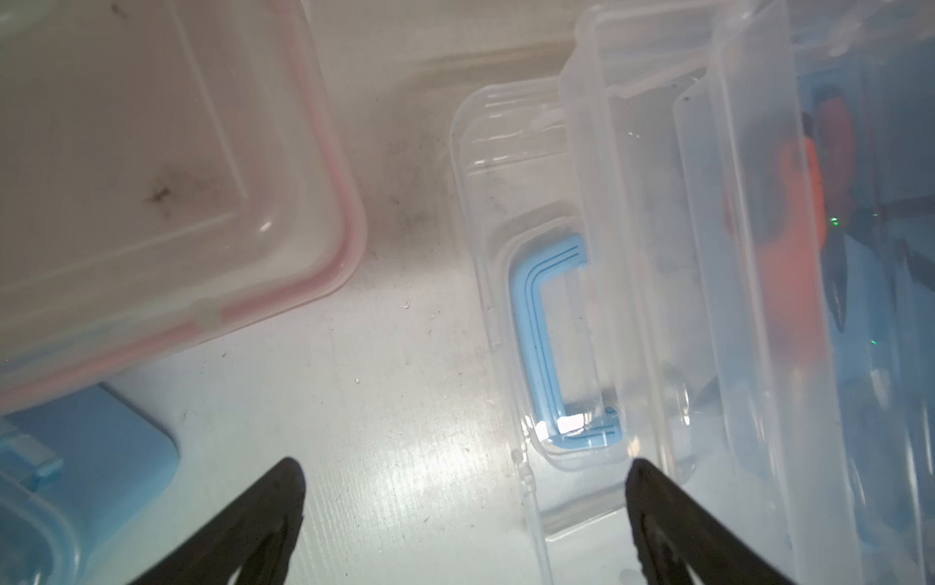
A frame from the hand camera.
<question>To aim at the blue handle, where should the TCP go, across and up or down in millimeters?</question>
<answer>Right 67 mm / up 7 mm.</answer>
